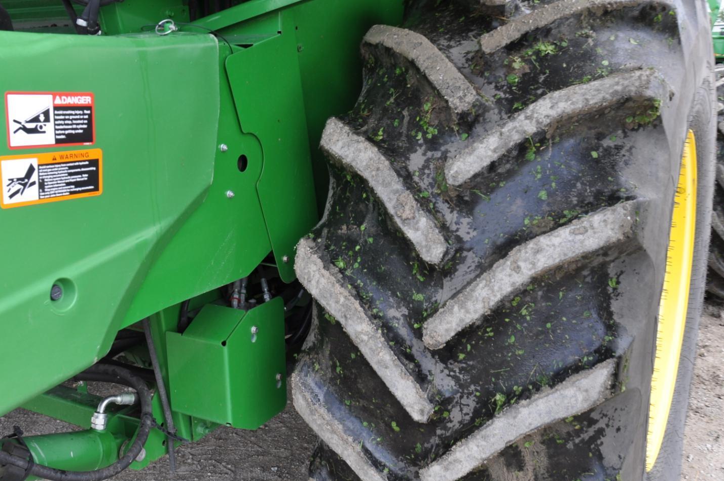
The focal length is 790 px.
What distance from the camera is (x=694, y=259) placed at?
6.25 ft

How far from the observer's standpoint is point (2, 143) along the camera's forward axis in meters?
0.98

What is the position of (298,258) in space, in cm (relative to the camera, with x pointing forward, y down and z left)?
(138, 3, 11)

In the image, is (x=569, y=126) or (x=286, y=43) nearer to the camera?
(x=569, y=126)

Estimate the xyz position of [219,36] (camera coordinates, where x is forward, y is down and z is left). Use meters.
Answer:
(1.45, -0.37, 0.26)

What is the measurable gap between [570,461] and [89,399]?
1028 mm

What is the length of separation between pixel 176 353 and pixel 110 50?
630 millimetres

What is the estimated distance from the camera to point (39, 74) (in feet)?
3.33

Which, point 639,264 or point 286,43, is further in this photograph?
point 286,43

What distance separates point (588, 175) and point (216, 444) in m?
1.64

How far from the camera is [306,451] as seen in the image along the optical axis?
93.8 inches

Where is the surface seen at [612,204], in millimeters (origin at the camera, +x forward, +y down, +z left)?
(1176, -55, -378)

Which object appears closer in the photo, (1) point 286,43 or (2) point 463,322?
(2) point 463,322

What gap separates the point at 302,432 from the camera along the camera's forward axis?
8.15ft

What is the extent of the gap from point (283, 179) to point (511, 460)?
656 millimetres

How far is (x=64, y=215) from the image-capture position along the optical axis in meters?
1.07

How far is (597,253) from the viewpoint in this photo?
116 cm

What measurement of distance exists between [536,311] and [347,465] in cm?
51

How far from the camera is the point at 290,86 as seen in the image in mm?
1468

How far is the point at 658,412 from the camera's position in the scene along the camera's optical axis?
1.75 m

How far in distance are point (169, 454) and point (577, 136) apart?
1.04 metres
